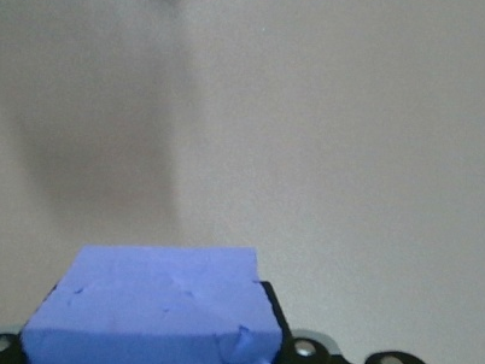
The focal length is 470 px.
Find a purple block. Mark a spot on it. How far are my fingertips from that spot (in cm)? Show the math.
Where the fingertips would meet: pixel (165, 318), depth ≈ 16.4 cm
Purple block: pixel (148, 335), depth ≈ 11.3 cm
Ahead = object depth - fingertip depth = 11.3 - 16.4 = -5.1 cm
Right of the fingertips ≈ -0.1 cm
Down from the fingertips ≈ -1.5 cm
Total distance = √(ahead² + right² + down²) = √((-5.1)² + (-0.1)² + (-1.5)²) = 5.3 cm
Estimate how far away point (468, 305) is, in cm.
27.7
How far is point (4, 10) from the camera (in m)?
0.242
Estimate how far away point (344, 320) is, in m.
0.272
